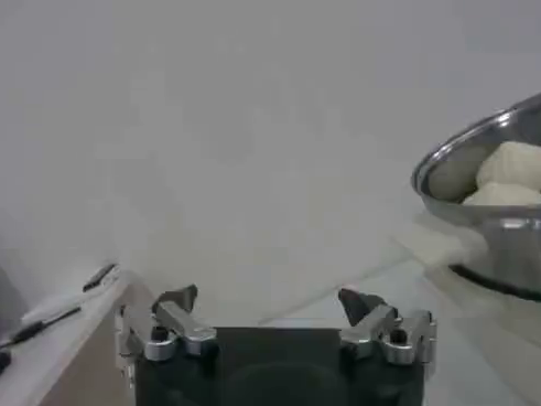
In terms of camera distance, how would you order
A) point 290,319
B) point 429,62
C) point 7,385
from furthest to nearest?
point 290,319, point 429,62, point 7,385

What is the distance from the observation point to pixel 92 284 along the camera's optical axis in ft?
2.049

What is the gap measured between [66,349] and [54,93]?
0.438m

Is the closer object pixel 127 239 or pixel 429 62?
pixel 429 62

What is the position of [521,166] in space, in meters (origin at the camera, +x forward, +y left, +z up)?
(0.394, -0.264, 0.039)

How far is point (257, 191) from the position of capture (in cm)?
64.3

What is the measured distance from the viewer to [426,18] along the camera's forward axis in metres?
0.581

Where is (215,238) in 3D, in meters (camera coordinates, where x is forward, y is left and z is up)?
(0.663, 0.102, -0.066)

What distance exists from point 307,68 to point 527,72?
34.5cm

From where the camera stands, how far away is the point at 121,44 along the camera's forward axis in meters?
0.606

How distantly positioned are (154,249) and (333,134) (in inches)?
15.19

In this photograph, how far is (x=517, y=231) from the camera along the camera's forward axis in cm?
24.9

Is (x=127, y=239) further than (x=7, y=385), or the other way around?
(x=127, y=239)

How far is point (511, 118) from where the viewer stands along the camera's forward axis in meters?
0.426

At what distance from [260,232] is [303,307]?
0.517ft

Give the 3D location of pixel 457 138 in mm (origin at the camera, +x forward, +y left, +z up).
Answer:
(432, -217, 75)

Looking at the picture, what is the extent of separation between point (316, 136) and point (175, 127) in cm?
24.4

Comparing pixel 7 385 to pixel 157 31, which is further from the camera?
pixel 157 31

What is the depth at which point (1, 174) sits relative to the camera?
2.170 ft

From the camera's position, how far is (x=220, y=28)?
594mm

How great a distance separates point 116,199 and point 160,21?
31.7cm

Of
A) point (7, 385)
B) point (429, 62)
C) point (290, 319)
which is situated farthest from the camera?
point (290, 319)

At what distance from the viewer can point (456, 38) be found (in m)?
0.586
